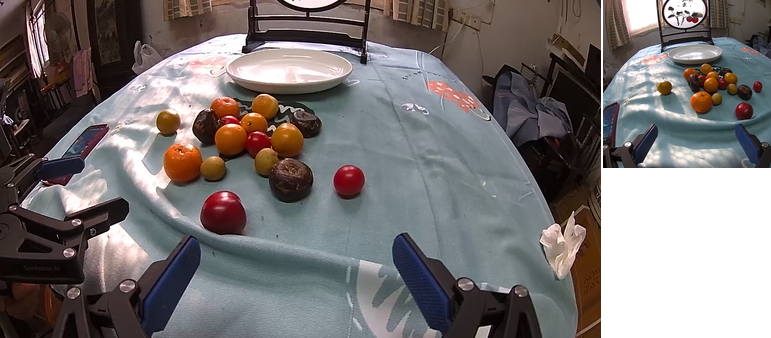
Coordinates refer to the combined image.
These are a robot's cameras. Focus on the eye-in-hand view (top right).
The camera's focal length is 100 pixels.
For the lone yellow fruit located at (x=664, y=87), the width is four centimetres.
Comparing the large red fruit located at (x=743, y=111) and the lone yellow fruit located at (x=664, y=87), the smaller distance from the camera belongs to the large red fruit.
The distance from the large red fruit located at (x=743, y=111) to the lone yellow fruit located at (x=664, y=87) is twenty centimetres.
